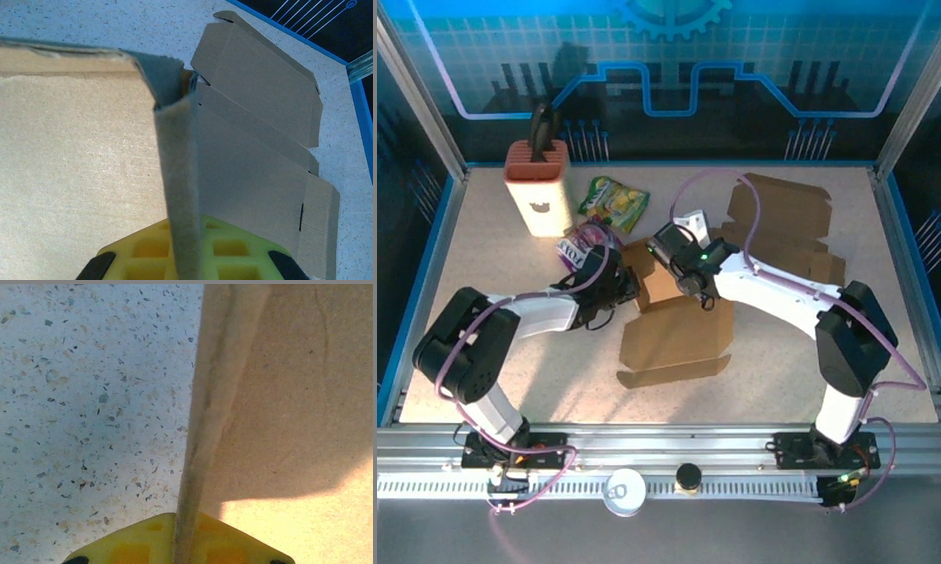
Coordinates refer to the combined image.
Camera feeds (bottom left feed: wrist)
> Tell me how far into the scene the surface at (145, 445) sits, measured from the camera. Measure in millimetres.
Approximately 134 millimetres.
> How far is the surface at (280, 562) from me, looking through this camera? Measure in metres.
Somewhere near 0.062 metres.
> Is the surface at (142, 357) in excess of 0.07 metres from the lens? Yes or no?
Yes.
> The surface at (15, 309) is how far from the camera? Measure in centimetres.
About 10.9 centimetres.
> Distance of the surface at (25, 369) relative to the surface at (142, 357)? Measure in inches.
I get 2.1 inches.
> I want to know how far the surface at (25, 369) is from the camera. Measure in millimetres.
108 millimetres.
